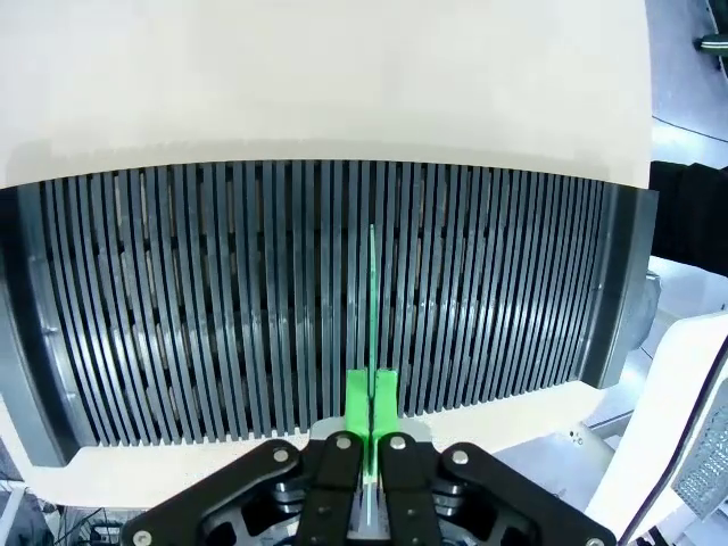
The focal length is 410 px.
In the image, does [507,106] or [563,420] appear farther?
[563,420]

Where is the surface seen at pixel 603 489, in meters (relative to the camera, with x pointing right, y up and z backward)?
(0.379, -0.328, -0.510)

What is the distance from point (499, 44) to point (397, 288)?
18.7 centimetres

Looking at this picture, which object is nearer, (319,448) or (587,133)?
(319,448)

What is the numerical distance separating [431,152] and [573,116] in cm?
13.3

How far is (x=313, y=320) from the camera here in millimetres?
244

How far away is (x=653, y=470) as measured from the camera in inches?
22.00

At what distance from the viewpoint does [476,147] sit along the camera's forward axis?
0.861ft

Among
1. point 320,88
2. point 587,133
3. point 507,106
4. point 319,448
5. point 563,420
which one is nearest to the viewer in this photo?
point 319,448

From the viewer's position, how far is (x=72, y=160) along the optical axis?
189mm

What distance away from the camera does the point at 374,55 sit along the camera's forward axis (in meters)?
0.22

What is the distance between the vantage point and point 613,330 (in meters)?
0.30

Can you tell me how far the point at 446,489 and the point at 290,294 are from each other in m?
0.17

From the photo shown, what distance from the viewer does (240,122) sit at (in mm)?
215

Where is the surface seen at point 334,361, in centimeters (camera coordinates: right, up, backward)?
(-1.9, -5.0, -25.7)

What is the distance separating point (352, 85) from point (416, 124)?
49mm

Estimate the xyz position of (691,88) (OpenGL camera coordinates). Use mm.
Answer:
(1587, 951, -1348)

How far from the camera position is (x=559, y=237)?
0.912 feet

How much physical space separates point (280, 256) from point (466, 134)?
0.15m

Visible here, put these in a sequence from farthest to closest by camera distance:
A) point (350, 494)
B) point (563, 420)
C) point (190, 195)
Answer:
point (563, 420), point (190, 195), point (350, 494)

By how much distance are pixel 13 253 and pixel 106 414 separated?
12.1 centimetres

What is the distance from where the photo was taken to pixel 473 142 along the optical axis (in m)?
0.26

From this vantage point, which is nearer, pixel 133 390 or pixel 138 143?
pixel 138 143
